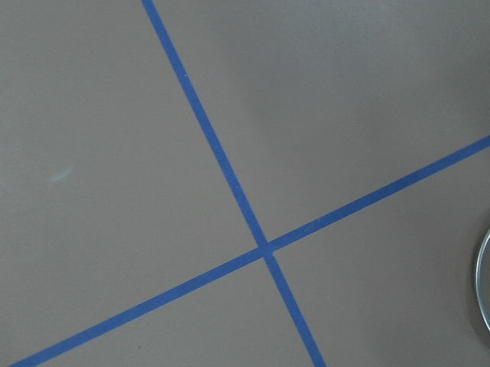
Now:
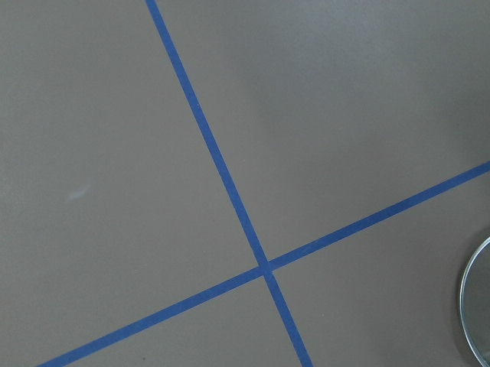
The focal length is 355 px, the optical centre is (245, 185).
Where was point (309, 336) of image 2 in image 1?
[314, 319]
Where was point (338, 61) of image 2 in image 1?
[338, 23]
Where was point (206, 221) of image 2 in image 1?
[200, 201]
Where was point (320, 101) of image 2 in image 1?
[320, 68]
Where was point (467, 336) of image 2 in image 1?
[483, 316]
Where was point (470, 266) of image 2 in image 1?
[486, 241]
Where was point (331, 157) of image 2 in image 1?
[333, 129]
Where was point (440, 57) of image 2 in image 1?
[451, 15]
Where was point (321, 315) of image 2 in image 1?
[327, 297]
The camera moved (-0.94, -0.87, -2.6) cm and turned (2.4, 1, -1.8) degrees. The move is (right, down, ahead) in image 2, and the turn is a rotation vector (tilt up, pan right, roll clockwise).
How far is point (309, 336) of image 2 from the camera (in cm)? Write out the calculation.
Match in image 1: (314, 319)
Lens distortion: small
Corrected for the turn = (314, 319) rotated by (-2.4, -1, 1.8) degrees = (304, 338)
Parallax in x = 304 - 309 = -5 px, too small to triangulate
Depth by eye ~ 35.4 cm
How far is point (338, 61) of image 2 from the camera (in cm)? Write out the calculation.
Match in image 1: (338, 23)
Lens distortion: small
Corrected for the turn = (338, 23) rotated by (-2.4, -1, 1.8) degrees = (335, 44)
Parallax in y = 44 - 61 = -17 px
Pixels from centre = 44 - 185 = -141 px
Depth = (focal length * move down - pixels from centre * move ahead) / parallax = (355 * (-0.87) - (-141) * (-2.6)) / (-17) = (-308.85 - 366.6) / (-17) = -675.45 / (-17) = 39.7 cm
